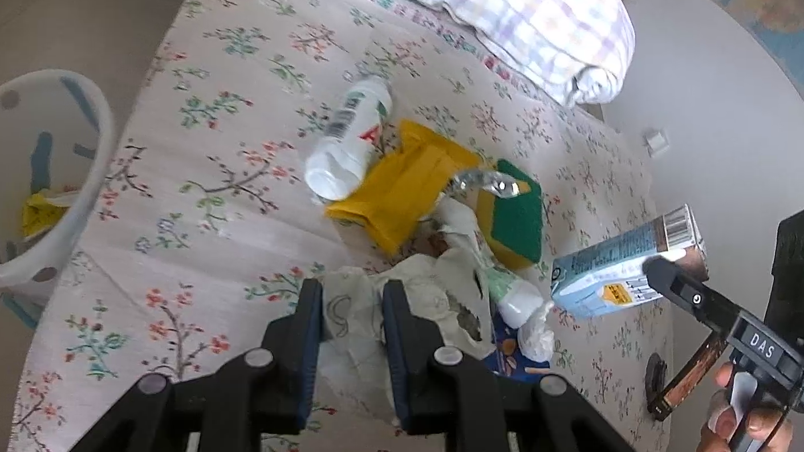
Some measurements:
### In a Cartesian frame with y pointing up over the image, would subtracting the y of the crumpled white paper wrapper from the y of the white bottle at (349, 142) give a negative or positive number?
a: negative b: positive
b

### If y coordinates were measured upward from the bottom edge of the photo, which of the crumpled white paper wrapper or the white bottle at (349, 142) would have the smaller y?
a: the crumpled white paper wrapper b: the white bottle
a

